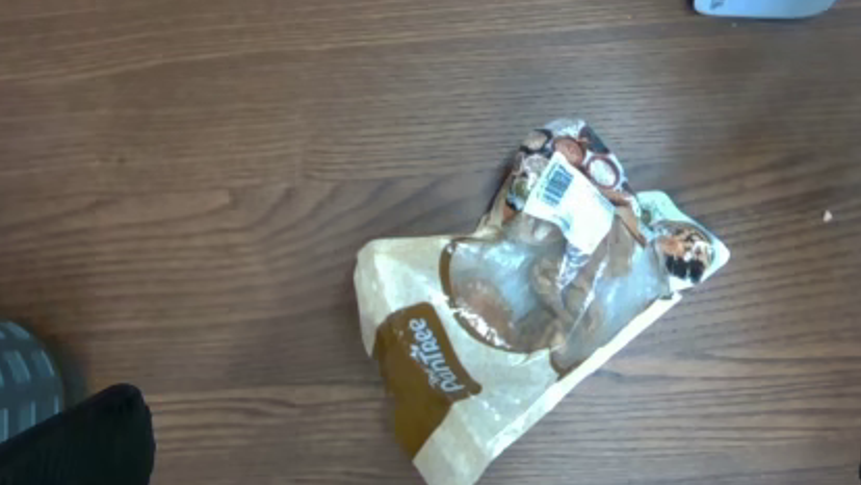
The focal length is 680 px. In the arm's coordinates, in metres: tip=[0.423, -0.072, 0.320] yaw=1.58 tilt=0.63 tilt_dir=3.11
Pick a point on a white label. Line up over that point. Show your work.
White label: at (566, 202)
Going straight down, the gripper lands at: (479, 336)
Error right in the picture ≈ 0.048 m
Error up in the picture ≈ 0.074 m
Picture right, in the arm's axes = (cos(yaw), sin(yaw)) = (cos(1.58), sin(1.58)) = (-0.009, 1.000)
Picture up, in the arm's axes = (-sin(yaw), cos(yaw)) = (-1.000, -0.009)
Move = error right * picture right + error up * picture up = 0.048 * (-0.009, 1.000) + 0.074 * (-1.000, -0.009) = (-0.074, 0.047) m
New position = tip + move = (0.423, -0.072) + (-0.074, 0.047) = (0.349, -0.025) m
Distance to move = sqrt((-0.074)^2 + 0.047^2) = 0.088 m
Lined up already (within 0.02 m)? 0.088 >= 0.02, so no
